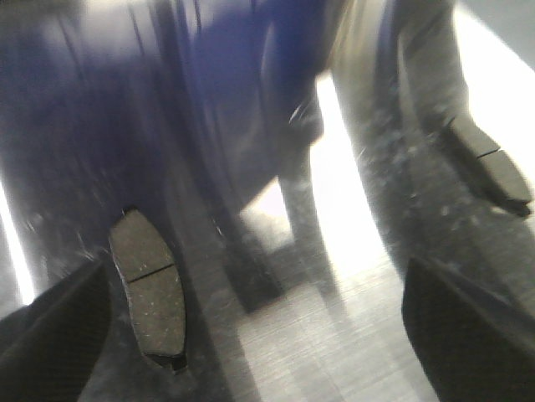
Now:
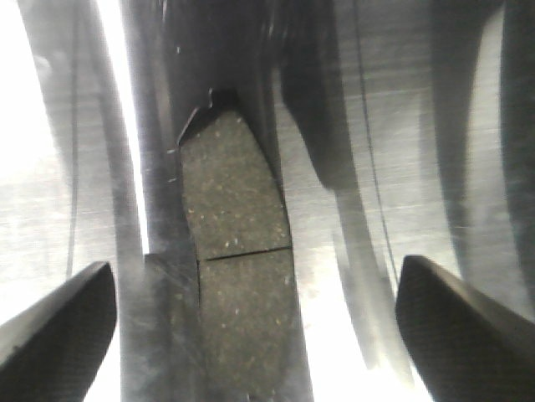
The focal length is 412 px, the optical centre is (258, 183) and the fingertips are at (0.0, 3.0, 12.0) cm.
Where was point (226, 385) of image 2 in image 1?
[153, 351]
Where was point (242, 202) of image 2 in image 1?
[145, 246]
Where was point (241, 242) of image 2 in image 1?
[148, 266]
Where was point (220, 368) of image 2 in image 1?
[148, 340]
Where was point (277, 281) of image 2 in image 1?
[171, 281]
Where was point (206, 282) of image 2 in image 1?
[133, 291]
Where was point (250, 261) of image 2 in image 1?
[154, 274]
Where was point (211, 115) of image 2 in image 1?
[123, 214]
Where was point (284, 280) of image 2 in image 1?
[175, 280]
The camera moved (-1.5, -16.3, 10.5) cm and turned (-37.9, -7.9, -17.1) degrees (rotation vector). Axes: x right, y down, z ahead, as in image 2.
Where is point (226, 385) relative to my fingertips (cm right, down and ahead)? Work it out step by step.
Same point in image 1: (153, 351)
Lens distortion: small
With the camera's turn undone = (153, 351) rotated by (37.9, 7.9, 17.1) degrees = (213, 41)
Disparity in y = 41 - 385 = -344 px
Pixels from centre = 41 - 183 = -142 px
Depth = (focal length · move down - pixels from centre · move ahead) / disparity = (412 · (-16.3) - (-142) · 10.5) / (-344) = (-6715.6 - (-1491)) / (-344) = -5224.6 / (-344) = 15.2 cm
Right of the camera = (x - centre x) · depth / focal length = (226 - 258) · 15.2 / 412 = -1.2 cm
Down from the camera = (y - centre y) · depth / focal length = (385 - 183) · 15.2 / 412 = 7.5 cm
From the fingertips = (right, down, depth) - fingertips = (-1.2, 7.5, 15.2) - (0.0, 3.0, 12.0) = (-1.2, 4.5, 3.2) cm
Between the fingers? no
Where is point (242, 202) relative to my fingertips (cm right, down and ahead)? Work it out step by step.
Same point in image 1: (145, 246)
Lens distortion: small
With the camera's turn undone = (145, 246) rotated by (37.9, 7.9, 17.1) degrees = (223, -75)
Disparity in y = -75 - 202 = -277 px
Pixels from centre = -75 - 183 = -258 px
Depth = (focal length · move down - pixels from centre · move ahead) / disparity = (412 · (-16.3) - (-258) · 10.5) / (-277) = (-6715.6 - (-2709)) / (-277) = -4006.6 / (-277) = 14.5 cm
Right of the camera = (x - centre x) · depth / focal length = (242 - 258) · 14.5 / 412 = -0.6 cm
Down from the camera = (y - centre y) · depth / focal length = (202 - 183) · 14.5 / 412 = 0.7 cm
From the fingertips = (right, down, depth) - fingertips = (-0.6, 0.7, 14.5) - (0.0, 3.0, 12.0) = (-0.6, -2.3, 2.5) cm
Between the fingers? no
